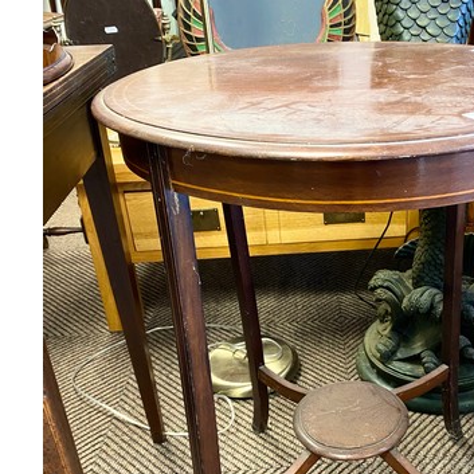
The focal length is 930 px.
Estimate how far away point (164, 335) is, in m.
1.960
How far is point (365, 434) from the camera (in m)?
1.321
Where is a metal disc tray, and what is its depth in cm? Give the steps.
Location: (239, 369)
Edge pixels: (211, 373), (296, 353)
Span in the image = sqrt((296 - 211)^2 + (373 - 353)^2) = 87 px
Real span: about 16.6 cm
Distance = focal length * real span / span in the image = 930 * 16.6 / 87 = 177.4 cm
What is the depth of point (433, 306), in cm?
160.3
